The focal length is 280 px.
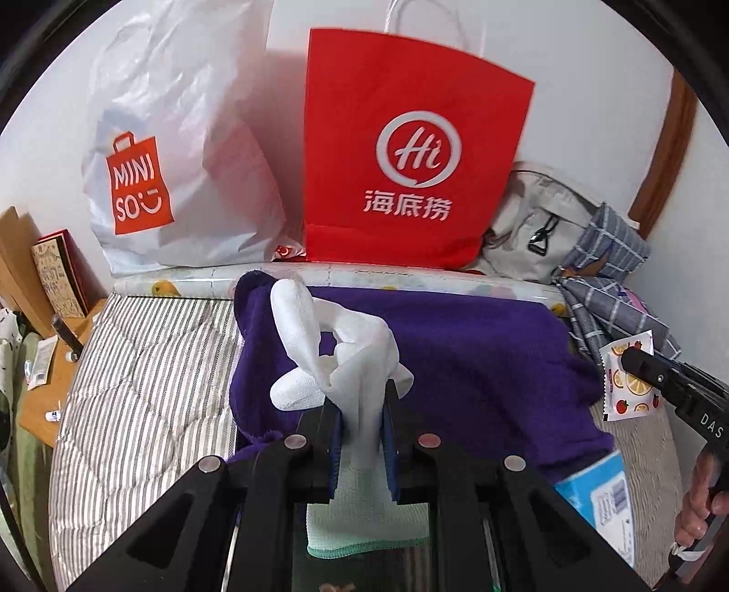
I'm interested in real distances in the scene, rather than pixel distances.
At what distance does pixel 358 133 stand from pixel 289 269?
15.2cm

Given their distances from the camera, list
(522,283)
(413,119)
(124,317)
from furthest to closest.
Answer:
(522,283) > (124,317) > (413,119)

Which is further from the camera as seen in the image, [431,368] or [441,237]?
[441,237]

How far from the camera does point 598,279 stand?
319mm

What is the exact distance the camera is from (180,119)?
151mm

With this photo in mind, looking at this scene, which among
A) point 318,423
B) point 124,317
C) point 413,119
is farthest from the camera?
point 124,317

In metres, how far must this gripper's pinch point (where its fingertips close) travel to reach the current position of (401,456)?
0.058

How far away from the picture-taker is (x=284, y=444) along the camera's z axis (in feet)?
0.246

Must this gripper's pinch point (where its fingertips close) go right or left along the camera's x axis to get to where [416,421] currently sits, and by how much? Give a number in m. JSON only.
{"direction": "right", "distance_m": 0.019}

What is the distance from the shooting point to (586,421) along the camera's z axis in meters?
0.207

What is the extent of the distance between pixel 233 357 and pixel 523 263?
0.385 m

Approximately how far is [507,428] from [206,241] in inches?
13.76

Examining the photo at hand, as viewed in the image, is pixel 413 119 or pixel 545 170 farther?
pixel 545 170

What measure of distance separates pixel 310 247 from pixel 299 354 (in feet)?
0.822

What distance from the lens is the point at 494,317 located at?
293 mm

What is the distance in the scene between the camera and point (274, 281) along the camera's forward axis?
25.8 cm

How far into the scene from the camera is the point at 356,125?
0.218 meters

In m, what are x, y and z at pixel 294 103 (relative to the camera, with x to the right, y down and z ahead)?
(-0.078, -0.252, 0.255)

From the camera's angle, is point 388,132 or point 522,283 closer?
point 388,132

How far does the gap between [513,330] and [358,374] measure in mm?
263

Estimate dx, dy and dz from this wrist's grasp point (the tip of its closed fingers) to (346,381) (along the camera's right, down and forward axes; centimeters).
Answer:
(-0.5, -1.2, -3.3)

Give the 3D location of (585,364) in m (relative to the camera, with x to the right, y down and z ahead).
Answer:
(0.245, 0.053, 0.229)

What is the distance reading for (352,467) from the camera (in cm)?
10.6

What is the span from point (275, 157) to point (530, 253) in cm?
35.7

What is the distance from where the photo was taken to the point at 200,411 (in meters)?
0.209

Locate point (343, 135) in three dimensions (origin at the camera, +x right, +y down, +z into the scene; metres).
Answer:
(-0.016, -0.171, 0.225)

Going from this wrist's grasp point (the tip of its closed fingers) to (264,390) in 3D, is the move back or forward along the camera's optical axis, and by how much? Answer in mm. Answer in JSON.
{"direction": "forward", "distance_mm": 78}
